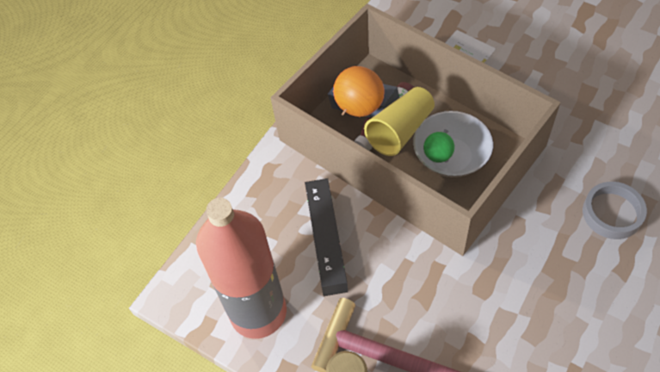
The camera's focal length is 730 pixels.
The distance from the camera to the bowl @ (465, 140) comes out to 49.2 inches.
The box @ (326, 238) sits 44.7 inches from the camera.
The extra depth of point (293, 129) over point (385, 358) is 6.7 inches.
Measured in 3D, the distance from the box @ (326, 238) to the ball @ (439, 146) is 9.0 inches.
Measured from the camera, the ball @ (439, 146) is 45.3 inches away.
